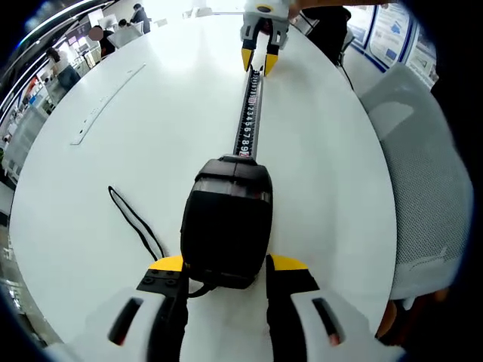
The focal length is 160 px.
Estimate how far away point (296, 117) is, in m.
0.210
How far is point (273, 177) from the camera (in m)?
0.169
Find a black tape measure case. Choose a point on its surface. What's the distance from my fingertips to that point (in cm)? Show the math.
Where the fingertips would meet: at (238, 257), depth ≈ 11.6 cm
Black tape measure case: at (229, 209), depth ≈ 6.9 cm
Forward = object depth − fingertip depth = 6.9 − 11.6 = -4.7 cm
Right of the fingertips ≈ -0.6 cm
Down from the fingertips ≈ -4.7 cm
Straight-line distance = √(forward² + right² + down²) = √((-4.7)² + (-0.6)² + (-4.7)²) = 6.7 cm
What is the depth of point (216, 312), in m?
0.112
